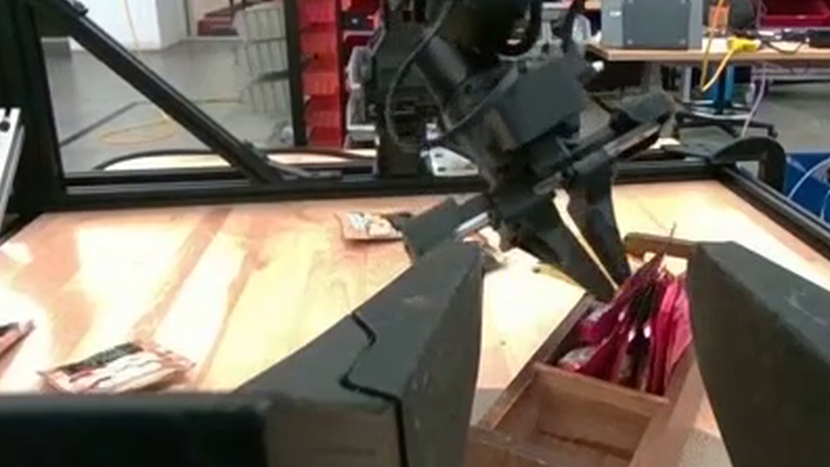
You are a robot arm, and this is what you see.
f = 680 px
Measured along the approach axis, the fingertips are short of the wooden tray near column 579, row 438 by 173mm.
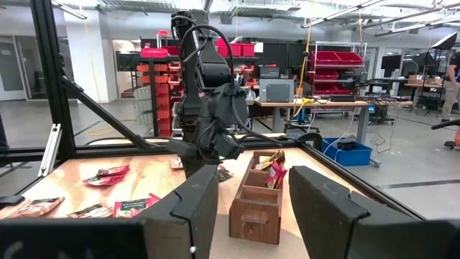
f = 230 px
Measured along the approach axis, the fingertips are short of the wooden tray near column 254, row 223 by 192mm.
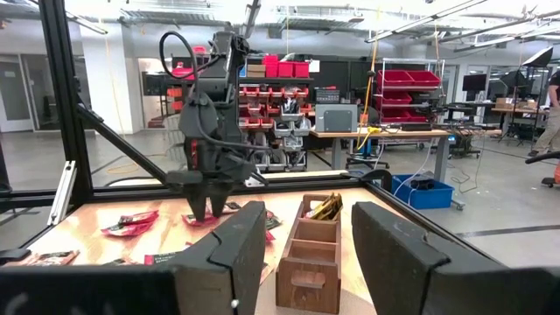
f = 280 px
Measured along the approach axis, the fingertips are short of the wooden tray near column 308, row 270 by 176mm.
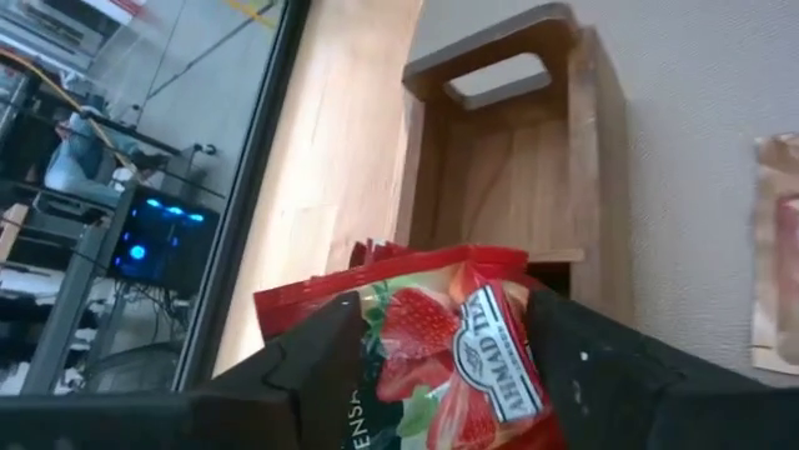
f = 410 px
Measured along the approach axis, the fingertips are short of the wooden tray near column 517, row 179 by 86mm.
